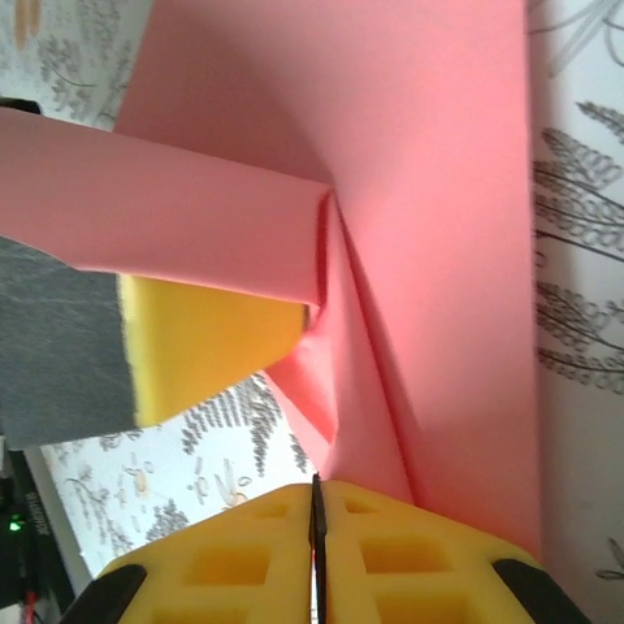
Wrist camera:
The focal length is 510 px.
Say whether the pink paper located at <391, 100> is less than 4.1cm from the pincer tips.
Nope

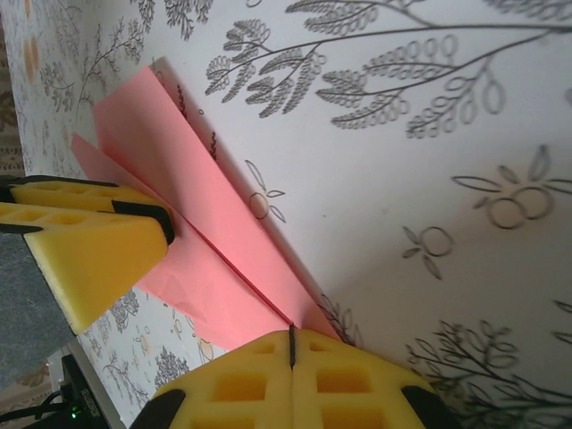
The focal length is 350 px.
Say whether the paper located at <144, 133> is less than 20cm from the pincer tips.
Yep

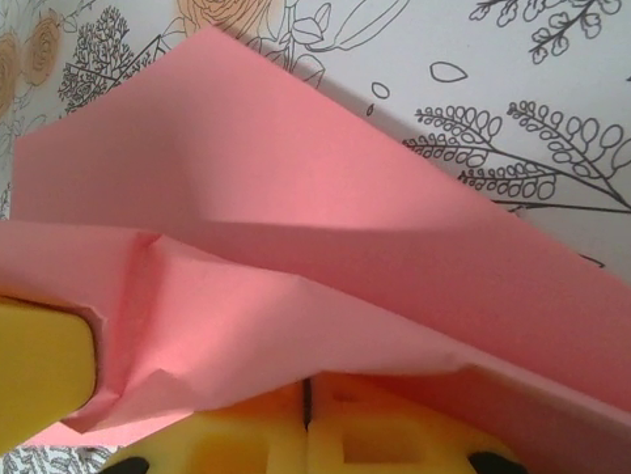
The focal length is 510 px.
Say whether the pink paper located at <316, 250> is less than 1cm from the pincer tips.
Nope

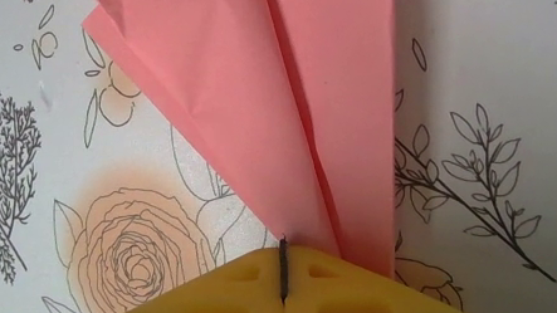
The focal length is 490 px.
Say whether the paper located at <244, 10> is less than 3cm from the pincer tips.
Nope

